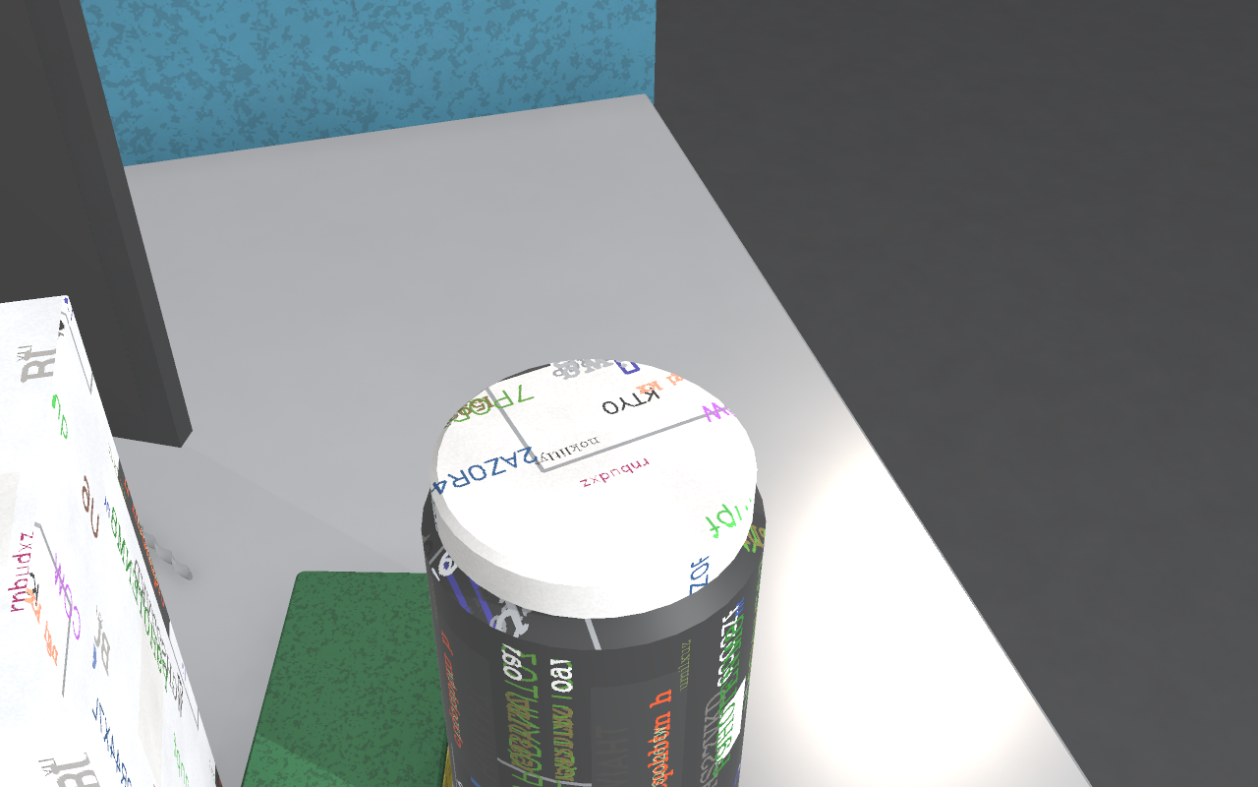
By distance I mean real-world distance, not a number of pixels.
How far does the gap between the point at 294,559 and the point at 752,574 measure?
9.42 inches

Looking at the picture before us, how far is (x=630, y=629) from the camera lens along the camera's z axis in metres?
0.321

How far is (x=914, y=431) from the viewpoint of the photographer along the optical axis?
194.5cm

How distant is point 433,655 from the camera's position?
453 mm

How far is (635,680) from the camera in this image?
329 millimetres

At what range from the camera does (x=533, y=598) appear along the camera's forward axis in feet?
1.040

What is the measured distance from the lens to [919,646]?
1.611ft

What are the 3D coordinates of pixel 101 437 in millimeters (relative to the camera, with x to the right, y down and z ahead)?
(-124, 10, 326)

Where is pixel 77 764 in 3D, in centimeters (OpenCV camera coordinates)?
(-10.7, 7.2, 26.9)

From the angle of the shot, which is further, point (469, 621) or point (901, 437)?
point (901, 437)

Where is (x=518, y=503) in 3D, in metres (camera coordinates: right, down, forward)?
(-0.026, 0.026, 0.328)

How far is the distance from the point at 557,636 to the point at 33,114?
0.615 ft

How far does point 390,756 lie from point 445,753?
0.66 inches

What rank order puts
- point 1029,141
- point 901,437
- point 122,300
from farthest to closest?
1. point 1029,141
2. point 901,437
3. point 122,300

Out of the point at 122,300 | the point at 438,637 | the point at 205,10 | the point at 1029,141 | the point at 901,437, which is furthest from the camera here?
the point at 1029,141

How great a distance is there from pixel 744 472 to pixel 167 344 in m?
0.179

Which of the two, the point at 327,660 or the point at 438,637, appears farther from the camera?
the point at 327,660

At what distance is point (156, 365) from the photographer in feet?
1.314

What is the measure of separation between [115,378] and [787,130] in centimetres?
227.0

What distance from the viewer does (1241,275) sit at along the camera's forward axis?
2.238 metres

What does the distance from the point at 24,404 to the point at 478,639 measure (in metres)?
0.116

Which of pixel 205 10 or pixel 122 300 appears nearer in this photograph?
pixel 122 300

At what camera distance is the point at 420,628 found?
1.514 ft
